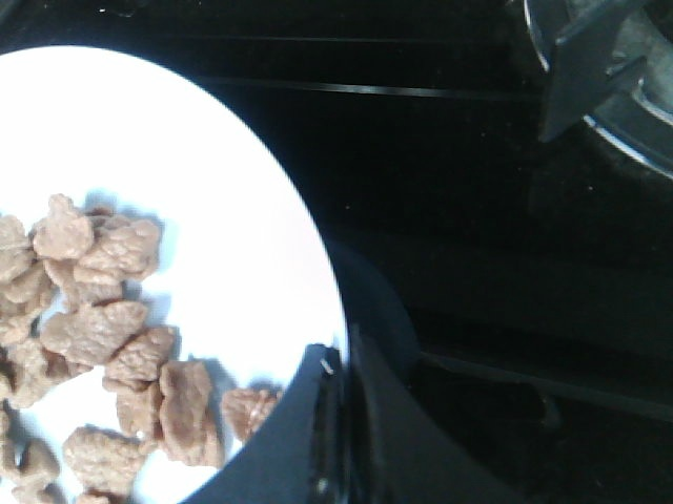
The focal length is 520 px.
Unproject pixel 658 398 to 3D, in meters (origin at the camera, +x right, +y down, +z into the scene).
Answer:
(0.090, 0.044, 0.144)

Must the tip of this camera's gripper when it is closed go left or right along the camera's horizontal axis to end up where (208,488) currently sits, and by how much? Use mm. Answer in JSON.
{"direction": "left", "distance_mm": 18}

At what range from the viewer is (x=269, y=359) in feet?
0.453

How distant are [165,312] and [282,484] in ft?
0.323

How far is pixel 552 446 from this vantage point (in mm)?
148

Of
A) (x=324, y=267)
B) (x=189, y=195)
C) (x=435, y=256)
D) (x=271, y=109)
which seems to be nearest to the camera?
(x=324, y=267)

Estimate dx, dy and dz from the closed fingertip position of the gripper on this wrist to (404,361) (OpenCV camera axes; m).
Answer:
(0.020, 0.007, 0.049)

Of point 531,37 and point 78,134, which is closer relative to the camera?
point 78,134

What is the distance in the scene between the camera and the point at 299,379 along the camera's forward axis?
9.4 centimetres

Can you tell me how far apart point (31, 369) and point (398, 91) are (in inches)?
6.08

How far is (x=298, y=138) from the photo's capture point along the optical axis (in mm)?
201

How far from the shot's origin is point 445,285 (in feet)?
0.558

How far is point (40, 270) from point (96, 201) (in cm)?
2.7

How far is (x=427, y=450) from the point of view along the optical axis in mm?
72

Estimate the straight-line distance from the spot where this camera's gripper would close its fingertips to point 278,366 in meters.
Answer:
0.027

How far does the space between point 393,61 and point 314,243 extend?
0.105 m

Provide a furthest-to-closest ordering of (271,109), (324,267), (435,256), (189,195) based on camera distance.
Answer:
1. (271,109)
2. (435,256)
3. (189,195)
4. (324,267)

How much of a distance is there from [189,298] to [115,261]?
0.024m

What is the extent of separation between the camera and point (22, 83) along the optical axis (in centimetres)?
14.4

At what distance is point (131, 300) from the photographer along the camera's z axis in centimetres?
15.6

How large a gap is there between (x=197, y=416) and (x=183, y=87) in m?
0.087

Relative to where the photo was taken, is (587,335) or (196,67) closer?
(587,335)

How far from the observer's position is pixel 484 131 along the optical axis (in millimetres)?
182

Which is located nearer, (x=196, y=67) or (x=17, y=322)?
(x=17, y=322)

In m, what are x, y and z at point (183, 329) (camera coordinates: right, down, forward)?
(-0.043, 0.026, 0.151)

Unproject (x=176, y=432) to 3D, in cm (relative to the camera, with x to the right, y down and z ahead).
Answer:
(-4.2, 5.2, 14.0)

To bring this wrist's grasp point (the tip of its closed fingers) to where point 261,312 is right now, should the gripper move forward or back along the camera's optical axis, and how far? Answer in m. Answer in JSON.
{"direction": "forward", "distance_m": 0.023}
